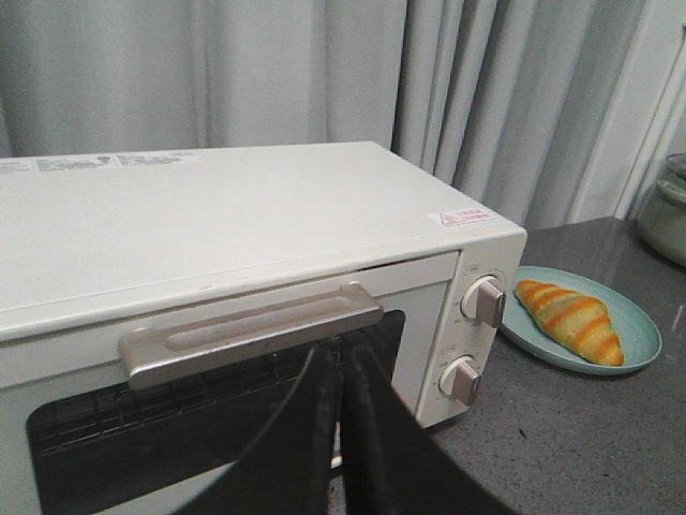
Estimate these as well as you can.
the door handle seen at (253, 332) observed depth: 255 millimeters
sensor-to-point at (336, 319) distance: 271 millimeters
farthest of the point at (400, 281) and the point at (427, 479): The point at (400, 281)
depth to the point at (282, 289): 286 millimeters
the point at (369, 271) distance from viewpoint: 314 millimeters
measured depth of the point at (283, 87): 534 millimeters
